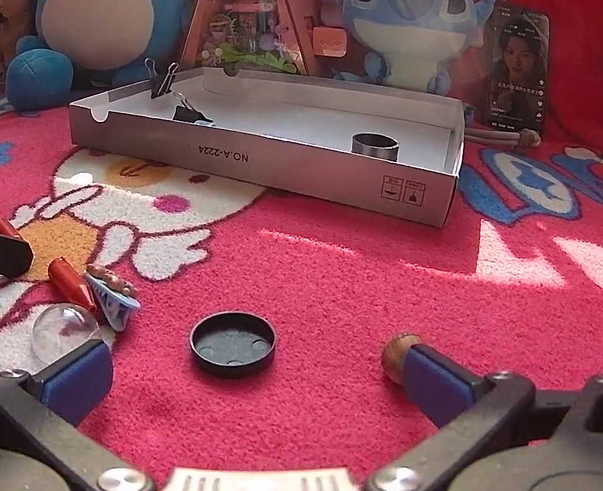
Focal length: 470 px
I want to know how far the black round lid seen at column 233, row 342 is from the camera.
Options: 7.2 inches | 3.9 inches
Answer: 7.2 inches
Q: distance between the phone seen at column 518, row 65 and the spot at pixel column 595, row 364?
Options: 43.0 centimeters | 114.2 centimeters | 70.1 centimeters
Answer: 43.0 centimeters
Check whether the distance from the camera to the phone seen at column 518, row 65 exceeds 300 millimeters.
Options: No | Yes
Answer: Yes
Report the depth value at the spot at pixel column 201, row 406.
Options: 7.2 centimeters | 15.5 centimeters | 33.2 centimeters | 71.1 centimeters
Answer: 15.5 centimeters
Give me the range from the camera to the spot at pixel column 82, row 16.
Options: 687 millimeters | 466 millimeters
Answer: 466 millimeters
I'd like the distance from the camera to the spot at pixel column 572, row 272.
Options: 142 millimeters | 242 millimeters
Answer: 242 millimeters
